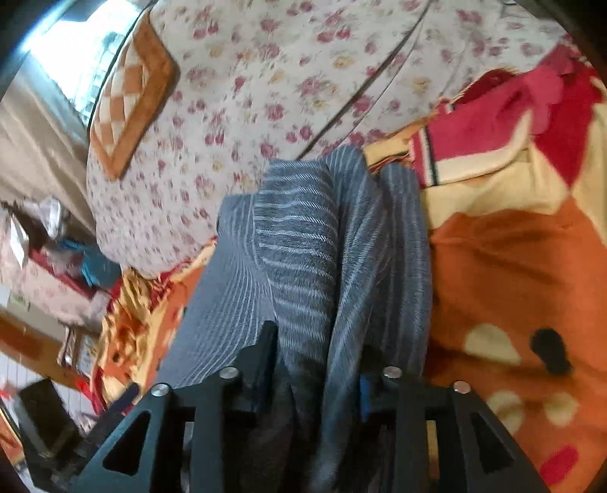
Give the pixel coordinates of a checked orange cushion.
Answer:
(129, 95)

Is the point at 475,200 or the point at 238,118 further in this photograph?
the point at 238,118

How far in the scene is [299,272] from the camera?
0.106 m

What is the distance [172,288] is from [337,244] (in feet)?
1.775

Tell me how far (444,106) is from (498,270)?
19.7cm

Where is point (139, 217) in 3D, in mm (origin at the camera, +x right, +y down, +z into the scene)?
(-483, -149, 545)

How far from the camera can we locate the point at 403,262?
0.426 ft

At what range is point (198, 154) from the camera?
36.5 centimetres

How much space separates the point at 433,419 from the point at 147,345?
1.964 ft

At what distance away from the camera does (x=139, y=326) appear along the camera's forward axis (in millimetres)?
585

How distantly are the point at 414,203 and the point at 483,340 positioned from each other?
0.354 feet

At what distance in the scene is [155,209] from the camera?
0.490m

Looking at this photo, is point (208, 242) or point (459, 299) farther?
point (208, 242)

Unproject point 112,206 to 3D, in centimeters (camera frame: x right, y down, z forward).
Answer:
(-63.8, -20.7, 55.9)

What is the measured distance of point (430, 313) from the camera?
113mm

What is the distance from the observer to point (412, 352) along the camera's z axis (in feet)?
0.344

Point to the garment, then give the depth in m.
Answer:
(315, 266), 0.105 m

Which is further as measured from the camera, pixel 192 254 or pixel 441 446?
pixel 192 254

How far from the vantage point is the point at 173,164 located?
399 millimetres
